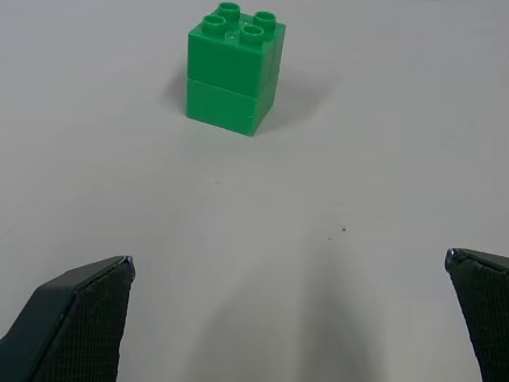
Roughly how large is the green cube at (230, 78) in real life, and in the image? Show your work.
Real span: about 5.1 cm
Edge pixels: (223, 129), (240, 9)
Span in the image = sqrt((240 - 223)^2 + (129 - 9)^2) = 121 px
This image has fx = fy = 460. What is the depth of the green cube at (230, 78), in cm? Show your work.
Depth = focal length * real span / span in the image = 460 * 5.1 / 121 = 19.4 cm
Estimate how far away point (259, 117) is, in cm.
20.9
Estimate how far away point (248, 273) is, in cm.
15.6
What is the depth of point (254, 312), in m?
0.146
